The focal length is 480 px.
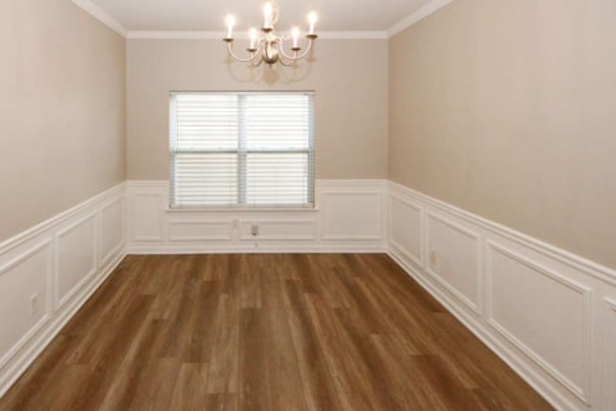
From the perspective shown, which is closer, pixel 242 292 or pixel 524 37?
pixel 524 37

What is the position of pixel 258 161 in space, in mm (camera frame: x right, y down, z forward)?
(-625, -549, 5946)

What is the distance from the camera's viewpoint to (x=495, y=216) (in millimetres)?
3488

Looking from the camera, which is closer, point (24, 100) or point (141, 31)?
point (24, 100)

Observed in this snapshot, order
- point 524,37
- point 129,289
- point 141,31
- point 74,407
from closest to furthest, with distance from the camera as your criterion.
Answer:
point 74,407 → point 524,37 → point 129,289 → point 141,31

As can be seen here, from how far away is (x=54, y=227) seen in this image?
11.3ft

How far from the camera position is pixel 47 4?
3.27m

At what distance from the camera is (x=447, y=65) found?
4235 mm

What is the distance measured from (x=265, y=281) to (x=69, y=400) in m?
2.48

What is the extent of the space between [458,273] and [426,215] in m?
0.87

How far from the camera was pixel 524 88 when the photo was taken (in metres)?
3.09

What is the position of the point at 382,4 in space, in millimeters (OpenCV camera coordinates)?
(686, -1867, 4528)

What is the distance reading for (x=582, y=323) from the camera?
8.52ft

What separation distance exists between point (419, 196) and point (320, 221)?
1449 mm

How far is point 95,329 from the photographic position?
358cm

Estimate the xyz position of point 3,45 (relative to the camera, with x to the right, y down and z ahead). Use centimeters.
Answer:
(-177, -93, 263)

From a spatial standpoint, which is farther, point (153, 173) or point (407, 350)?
point (153, 173)

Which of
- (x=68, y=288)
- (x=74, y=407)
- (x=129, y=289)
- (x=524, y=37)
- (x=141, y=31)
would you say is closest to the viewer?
(x=74, y=407)

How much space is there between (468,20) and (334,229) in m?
2.97

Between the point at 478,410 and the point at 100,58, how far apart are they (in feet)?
14.2

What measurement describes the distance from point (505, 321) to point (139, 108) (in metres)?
4.50

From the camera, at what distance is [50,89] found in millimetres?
3325

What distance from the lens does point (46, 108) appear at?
3.26 meters
